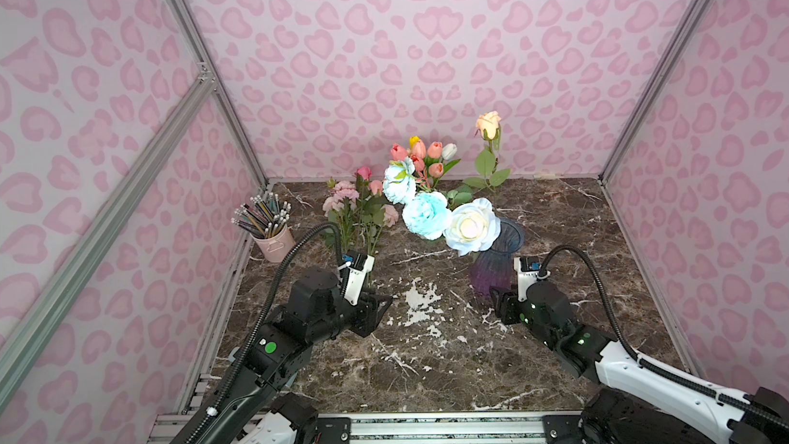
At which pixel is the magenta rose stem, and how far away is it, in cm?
(362, 209), 110.8 cm
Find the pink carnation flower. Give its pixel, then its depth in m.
(344, 189), 1.067 m
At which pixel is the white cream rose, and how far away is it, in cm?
(472, 228), 55.3 cm
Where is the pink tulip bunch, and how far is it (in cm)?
(432, 163), 83.1 cm
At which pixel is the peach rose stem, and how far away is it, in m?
(488, 124), 0.739 m
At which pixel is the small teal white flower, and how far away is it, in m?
(399, 182), 0.523 m
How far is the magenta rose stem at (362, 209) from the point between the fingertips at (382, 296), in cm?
42.5
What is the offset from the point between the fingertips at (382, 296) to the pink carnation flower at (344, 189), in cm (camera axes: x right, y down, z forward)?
-14.3, -23.4, 33.3
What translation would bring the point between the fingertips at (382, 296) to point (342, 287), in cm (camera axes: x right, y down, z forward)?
-7.2, -2.8, -4.7
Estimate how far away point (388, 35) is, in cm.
91.9
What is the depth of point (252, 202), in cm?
96.0
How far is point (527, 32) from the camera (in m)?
0.91
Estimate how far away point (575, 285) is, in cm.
97.7
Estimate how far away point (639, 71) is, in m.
0.98
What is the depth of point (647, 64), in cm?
96.6
